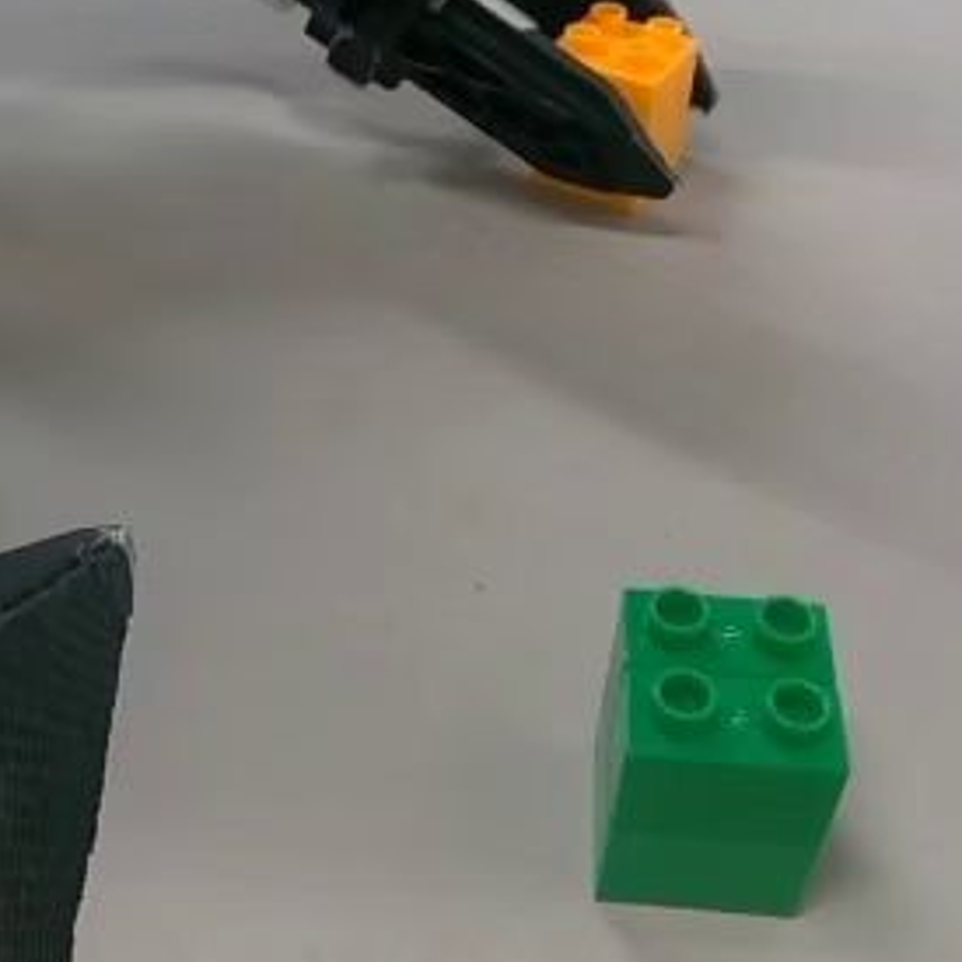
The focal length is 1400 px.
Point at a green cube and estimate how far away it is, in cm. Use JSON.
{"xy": [725, 722], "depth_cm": 18.0}
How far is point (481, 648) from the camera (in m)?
0.236
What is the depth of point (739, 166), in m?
0.369
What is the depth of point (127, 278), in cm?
31.4
